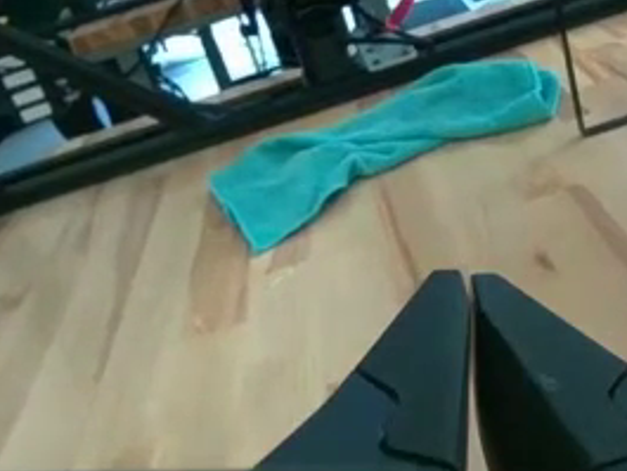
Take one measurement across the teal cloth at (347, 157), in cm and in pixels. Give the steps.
Real span ≈ 26.3 cm
Edge pixels: (227, 213), (538, 69)
Apparent span = √((538 - 227)² + (213 - 69)²) = 343 px
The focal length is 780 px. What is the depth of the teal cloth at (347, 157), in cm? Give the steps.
Distance from the camera = focal length · real span / apparent span = 780 · 26.3 / 343 = 59.8 cm
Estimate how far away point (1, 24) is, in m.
0.690
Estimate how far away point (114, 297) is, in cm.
52.5
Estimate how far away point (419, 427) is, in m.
0.064
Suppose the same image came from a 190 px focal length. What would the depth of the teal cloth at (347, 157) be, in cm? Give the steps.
Distance from the camera = focal length · real span / apparent span = 190 · 26.3 / 343 = 14.6 cm
